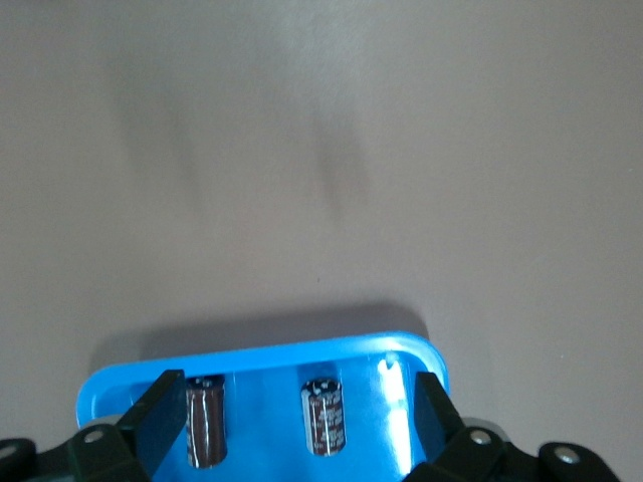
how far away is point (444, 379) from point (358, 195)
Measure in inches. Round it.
6 inches.

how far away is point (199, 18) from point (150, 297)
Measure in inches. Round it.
8 inches.

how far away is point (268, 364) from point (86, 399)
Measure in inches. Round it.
5 inches.

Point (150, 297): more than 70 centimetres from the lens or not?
Nope.

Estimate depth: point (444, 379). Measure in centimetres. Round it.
27 centimetres.

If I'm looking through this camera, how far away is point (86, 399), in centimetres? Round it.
27 centimetres.

